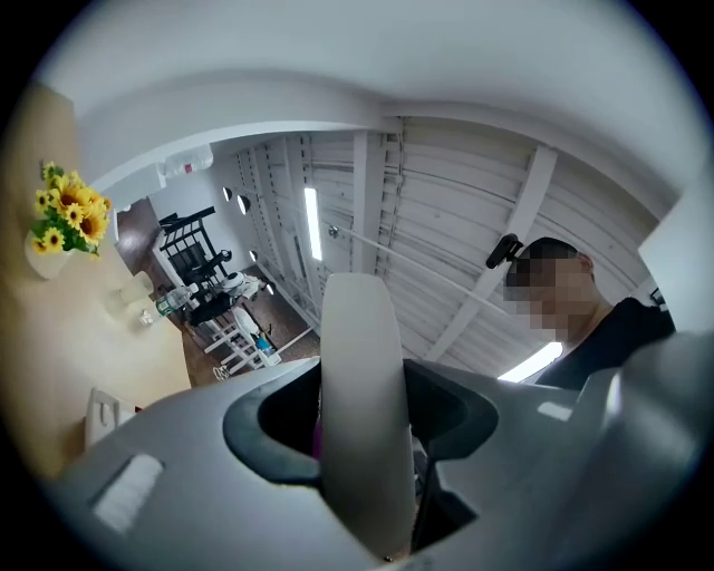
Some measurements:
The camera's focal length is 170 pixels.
Between the handset at pixel (363, 414) and the surface at (470, 250), the object deeper in the scene is the surface at (470, 250).
The camera depth at the surface at (427, 337) is 2.78 m.
Measured from the camera, the surface at (340, 200) is 2.70 m away.
When the surface at (320, 141) and the surface at (331, 268) are compared by distance to the camera, the closer is the surface at (320, 141).
The surface at (428, 340) has a depth from the camera of 2.80 m.
The surface at (308, 167) appears at a camera distance of 2.81 m.
